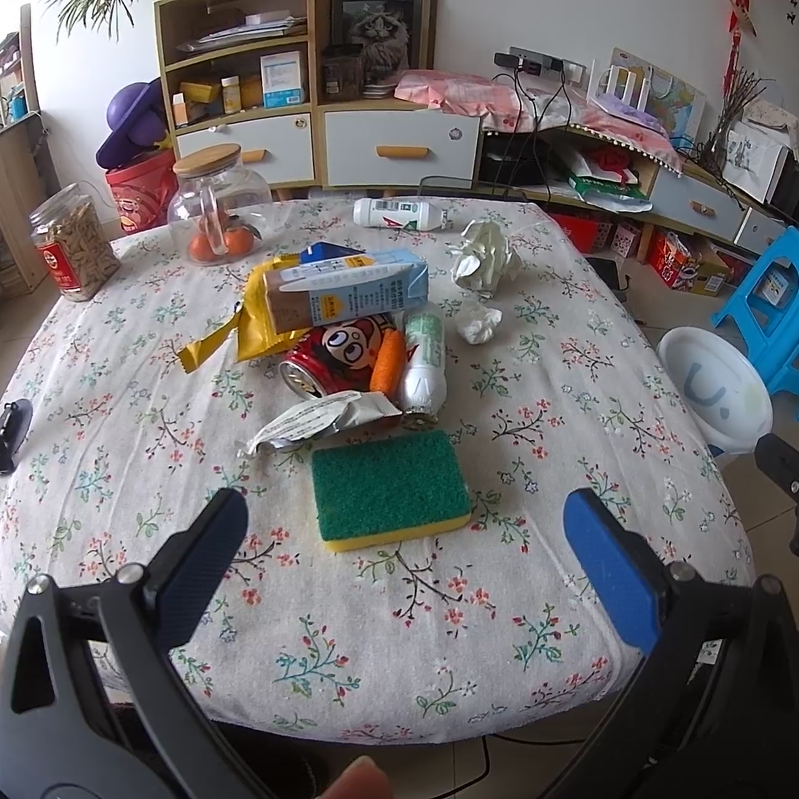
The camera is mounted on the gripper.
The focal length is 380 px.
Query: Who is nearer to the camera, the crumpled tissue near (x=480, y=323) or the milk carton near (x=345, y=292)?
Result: Should be the milk carton.
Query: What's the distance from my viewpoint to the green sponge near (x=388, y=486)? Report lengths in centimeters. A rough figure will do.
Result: Approximately 21 cm.
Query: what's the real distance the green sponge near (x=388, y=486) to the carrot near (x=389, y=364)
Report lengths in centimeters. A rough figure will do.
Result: Around 9 cm.
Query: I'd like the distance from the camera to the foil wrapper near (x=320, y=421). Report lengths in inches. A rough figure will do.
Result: The camera is 8 in from the foil wrapper near (x=320, y=421).
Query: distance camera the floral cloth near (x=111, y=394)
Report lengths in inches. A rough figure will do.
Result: Close to 11 in.
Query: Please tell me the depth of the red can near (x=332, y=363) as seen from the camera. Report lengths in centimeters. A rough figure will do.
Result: That's 26 cm.
